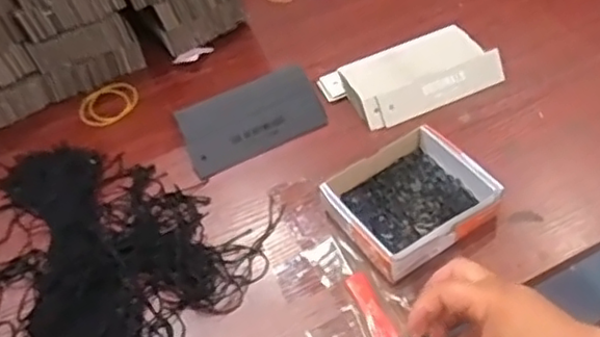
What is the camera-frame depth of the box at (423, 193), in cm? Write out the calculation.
Edge pixels: (350, 239), (472, 158)
Actual span across the line of sight ≈ 11.9 cm
Span in the image = sqrt((472 - 350)^2 + (239 - 158)^2) = 146 px
Focal length ≈ 680 px
Distance = focal length * actual span / span in the image = 680 * 11.9 / 146 = 55.4 cm
